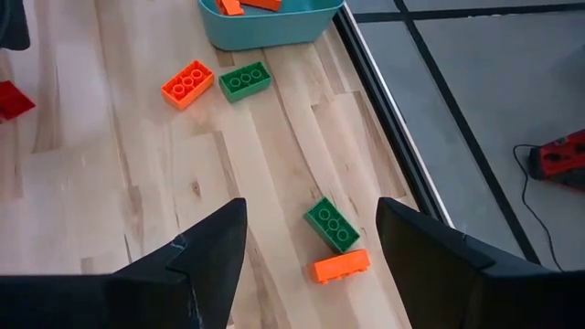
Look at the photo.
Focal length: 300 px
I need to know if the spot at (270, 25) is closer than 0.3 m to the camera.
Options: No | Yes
No

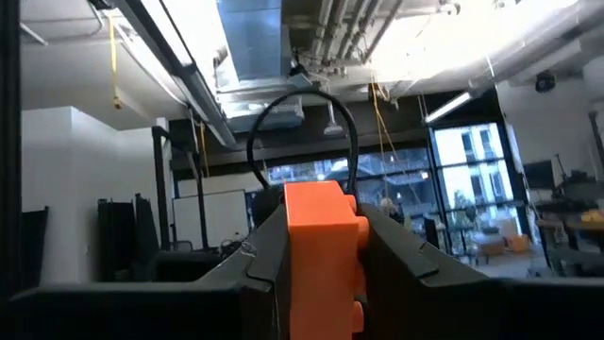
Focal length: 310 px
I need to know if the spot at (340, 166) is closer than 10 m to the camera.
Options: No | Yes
Yes

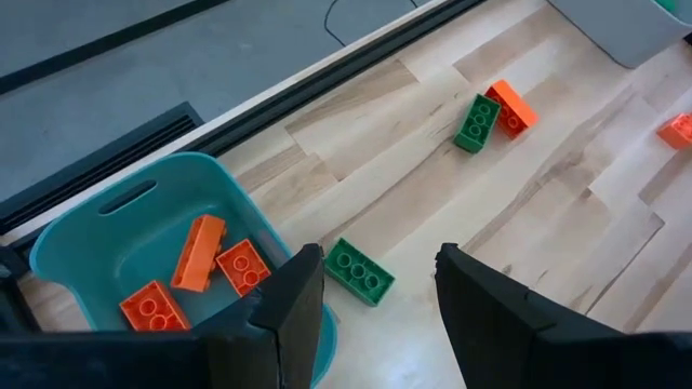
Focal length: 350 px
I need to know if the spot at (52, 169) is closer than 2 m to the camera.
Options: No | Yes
Yes

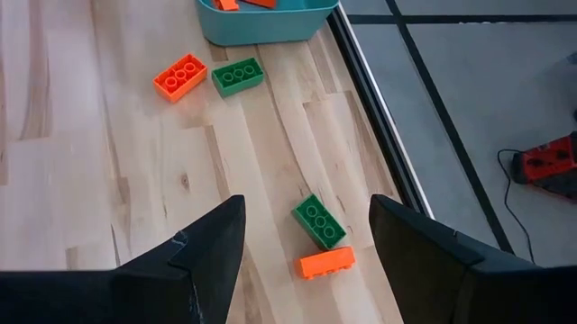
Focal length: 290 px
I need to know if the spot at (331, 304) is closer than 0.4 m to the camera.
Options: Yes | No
Yes

